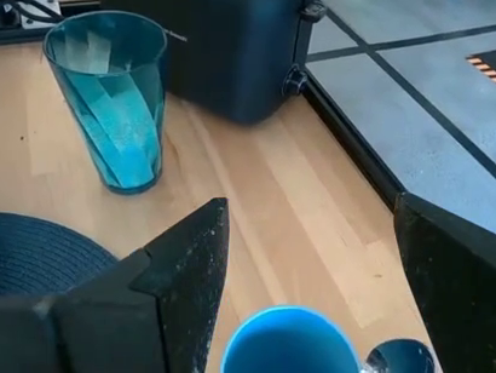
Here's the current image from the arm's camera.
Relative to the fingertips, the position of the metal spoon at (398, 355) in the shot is lower.
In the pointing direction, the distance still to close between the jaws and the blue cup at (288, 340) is 9.5 centimetres.
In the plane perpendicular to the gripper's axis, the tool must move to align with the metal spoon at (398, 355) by 5.3 centimetres right and 10.3 centimetres down.
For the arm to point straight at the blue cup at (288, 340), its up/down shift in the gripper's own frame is 14.5 centimetres down.
